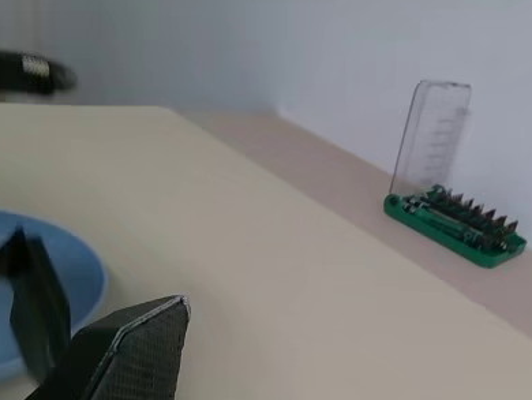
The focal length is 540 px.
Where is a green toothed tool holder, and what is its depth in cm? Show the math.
Pixel: (479, 235)
Edges: (406, 195), (519, 255)
Size in the image = √((519 − 406)² + (255 − 195)²) = 128 px
Actual size ≈ 15.4 cm
Depth = focal length × actual size ÷ size in the image = 540 × 15.4 ÷ 128 = 65.0 cm
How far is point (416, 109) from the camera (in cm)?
64.6
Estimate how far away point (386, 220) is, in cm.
64.6
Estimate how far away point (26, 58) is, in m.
0.190
